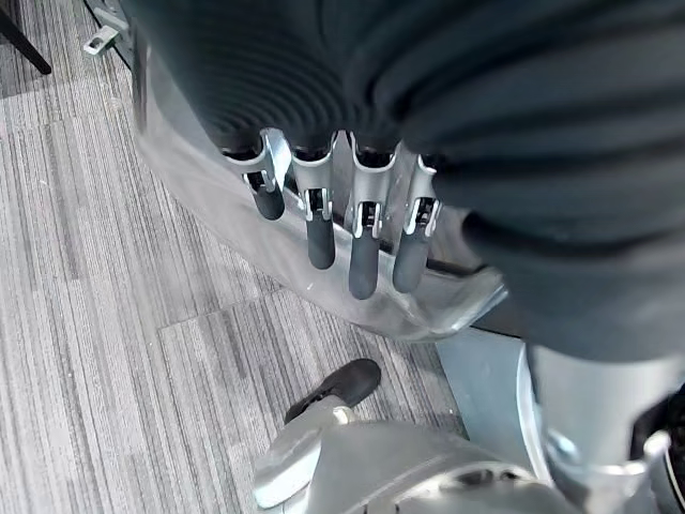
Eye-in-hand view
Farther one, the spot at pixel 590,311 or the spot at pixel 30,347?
The spot at pixel 30,347
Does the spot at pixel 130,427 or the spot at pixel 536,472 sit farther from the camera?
The spot at pixel 130,427
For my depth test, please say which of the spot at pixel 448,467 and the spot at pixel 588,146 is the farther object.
The spot at pixel 448,467
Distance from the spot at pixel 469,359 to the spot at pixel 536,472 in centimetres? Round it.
15 cm
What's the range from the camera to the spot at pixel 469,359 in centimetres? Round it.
47 cm
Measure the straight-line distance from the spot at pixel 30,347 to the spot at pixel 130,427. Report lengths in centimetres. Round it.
21 cm
